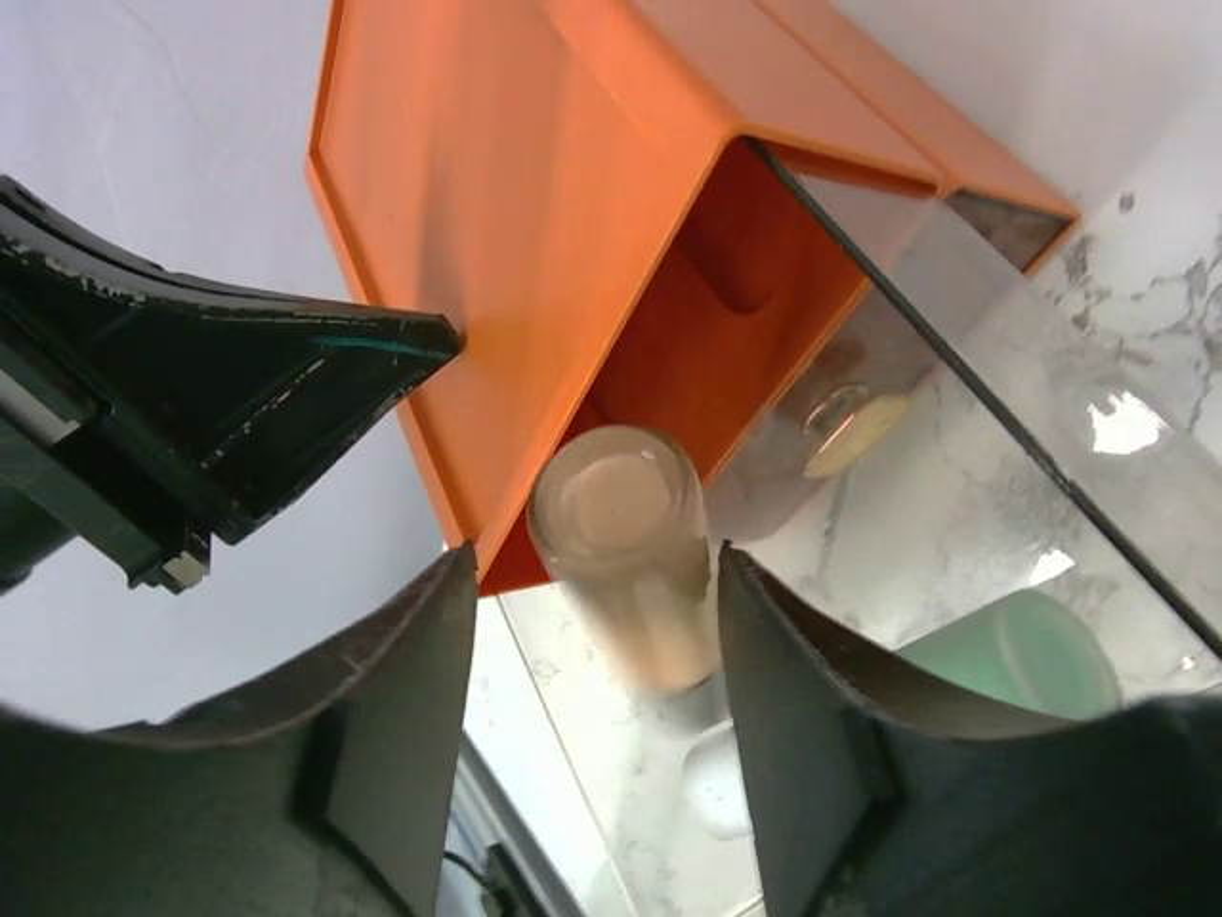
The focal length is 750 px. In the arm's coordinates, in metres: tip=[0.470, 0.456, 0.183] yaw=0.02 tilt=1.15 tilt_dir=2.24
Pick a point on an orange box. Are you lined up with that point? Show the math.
Orange box: pixel (537, 170)
Spot straight below the gripper: (1000, 505)
Gap right in the image: about -0.043 m
Gap up in the image: about 0.091 m
Image right, in the arm's axes = (cos(yaw), sin(yaw)) = (cos(0.02), sin(0.02)) = (1.000, 0.020)
Image up, in the arm's axes = (-sin(yaw), cos(yaw)) = (-0.020, 1.000)
Move = gap right * image right + gap up * image up = -0.043 * (1.000, 0.020) + 0.091 * (-0.020, 1.000) = (-0.045, 0.090) m
Target = tip + move = (0.470, 0.456) + (-0.045, 0.090) = (0.425, 0.546) m
Length of the move = sqrt((-0.045)^2 + 0.090^2) = 0.101 m
Lined up (within 0.02 m)? 0.101 >= 0.02, so no
